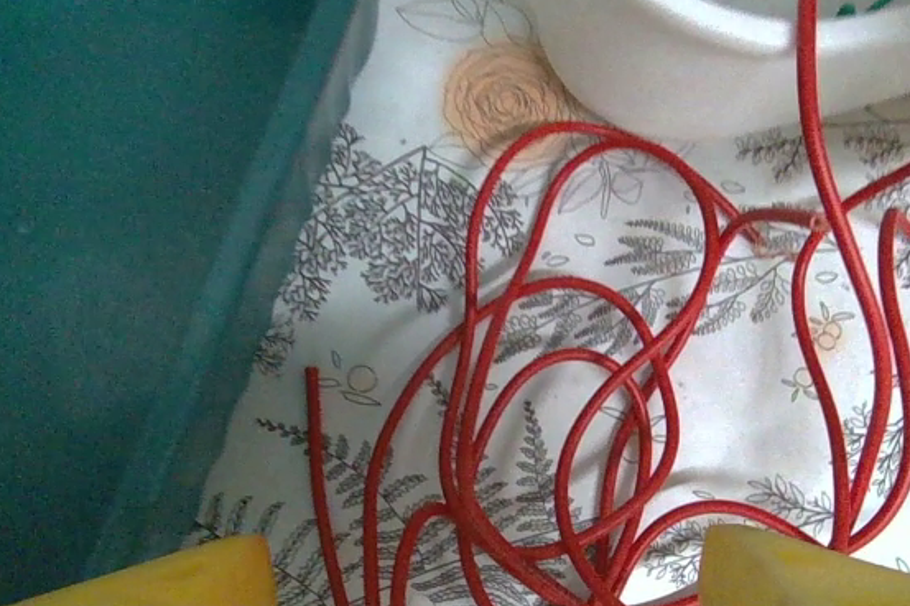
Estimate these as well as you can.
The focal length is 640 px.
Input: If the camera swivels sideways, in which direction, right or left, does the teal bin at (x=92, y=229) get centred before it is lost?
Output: left
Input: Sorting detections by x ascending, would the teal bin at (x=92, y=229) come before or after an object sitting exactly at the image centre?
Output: before
